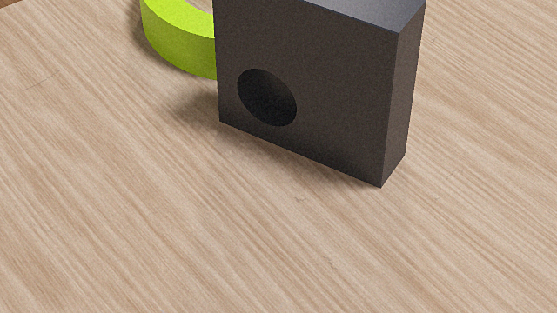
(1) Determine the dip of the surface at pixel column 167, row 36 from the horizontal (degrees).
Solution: 90
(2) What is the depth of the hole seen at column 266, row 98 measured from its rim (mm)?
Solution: 11
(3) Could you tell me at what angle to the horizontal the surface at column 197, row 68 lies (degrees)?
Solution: 90
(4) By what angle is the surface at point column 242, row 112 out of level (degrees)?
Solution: 89
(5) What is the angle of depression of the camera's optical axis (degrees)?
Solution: 45
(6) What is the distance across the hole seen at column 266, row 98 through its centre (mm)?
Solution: 29
